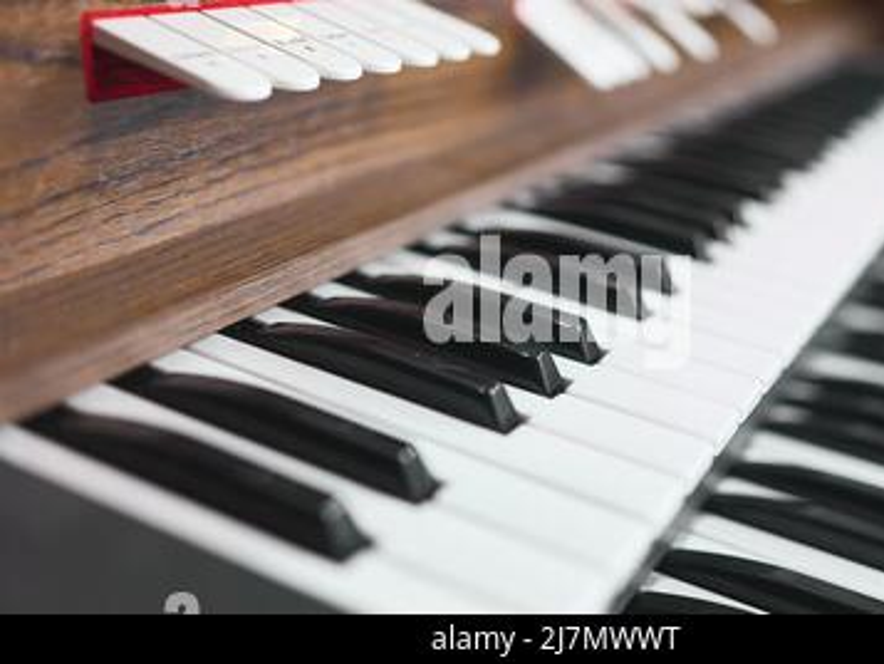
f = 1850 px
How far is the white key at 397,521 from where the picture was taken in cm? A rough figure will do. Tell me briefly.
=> Estimated at 41 cm.
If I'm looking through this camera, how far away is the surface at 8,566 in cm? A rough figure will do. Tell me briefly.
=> 42 cm, roughly.
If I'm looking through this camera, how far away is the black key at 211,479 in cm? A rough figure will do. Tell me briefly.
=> I'd estimate 41 cm.
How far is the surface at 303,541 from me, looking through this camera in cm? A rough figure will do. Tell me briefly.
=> Looks like 39 cm.
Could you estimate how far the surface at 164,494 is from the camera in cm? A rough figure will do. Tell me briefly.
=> 40 cm from the camera.
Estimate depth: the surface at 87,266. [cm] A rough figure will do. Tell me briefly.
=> Maybe 45 cm.
